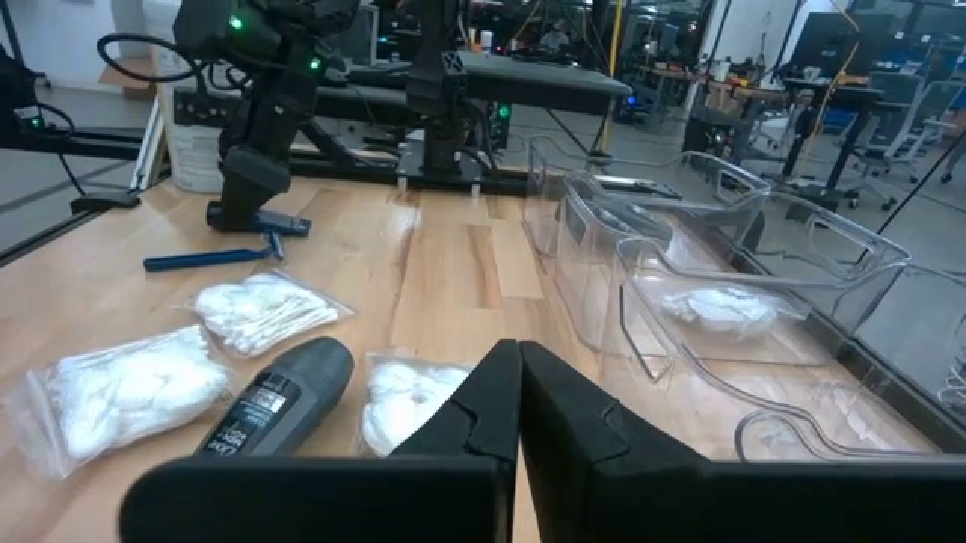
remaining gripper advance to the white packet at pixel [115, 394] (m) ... 0.128
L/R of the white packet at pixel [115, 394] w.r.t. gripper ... left
